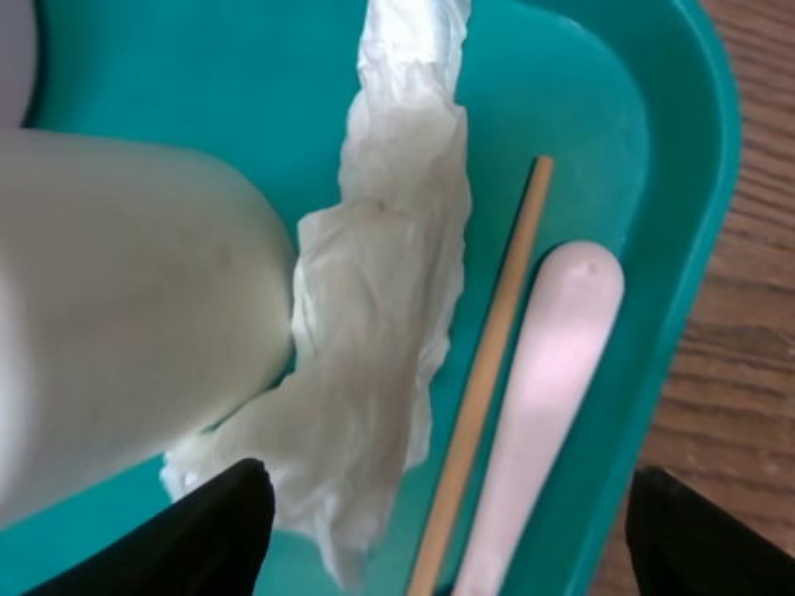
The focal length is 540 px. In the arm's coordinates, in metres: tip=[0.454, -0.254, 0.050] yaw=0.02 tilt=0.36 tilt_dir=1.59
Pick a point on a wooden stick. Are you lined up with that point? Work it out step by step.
Wooden stick: at (519, 255)
Spot straight below the gripper: (449, 409)
Gap right in the picture ≈ 0.017 m
Gap up in the picture ≈ 0.041 m
Picture right, in the arm's axes = (cos(yaw), sin(yaw)) = (cos(0.02), sin(0.02)) = (1.000, 0.020)
Picture up, in the arm's axes = (-sin(yaw), cos(yaw)) = (-0.020, 1.000)
Move = gap right · picture right + gap up · picture up = 0.017 · (1.000, 0.020) + 0.041 · (-0.020, 1.000) = (0.016, 0.041) m
Goal = tip + move = (0.454, -0.254) + (0.016, 0.041) = (0.470, -0.213) m
Length of the move = √(0.016² + 0.041²) = 0.044 m
Lined up (within 0.02 m)? 0.044 ≥ 0.02, so no
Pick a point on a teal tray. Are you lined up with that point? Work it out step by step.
Teal tray: at (595, 88)
Spot straight below the gripper: (449, 409)
Gap right in the picture ≈ 0.035 m
Gap up in the picture ≈ 0.081 m
Picture right, in the arm's axes = (cos(yaw), sin(yaw)) = (cos(0.02), sin(0.02)) = (1.000, 0.020)
Picture up, in the arm's axes = (-sin(yaw), cos(yaw)) = (-0.020, 1.000)
Move = gap right · picture right + gap up · picture up = 0.035 · (1.000, 0.020) + 0.081 · (-0.020, 1.000) = (0.033, 0.082) m
Goal = tip + move = (0.454, -0.254) + (0.033, 0.082) = (0.487, -0.172) m
Length of the move = √(0.033² + 0.082²) = 0.088 m
Lined up (within 0.02 m)? 0.088 ≥ 0.02, so no
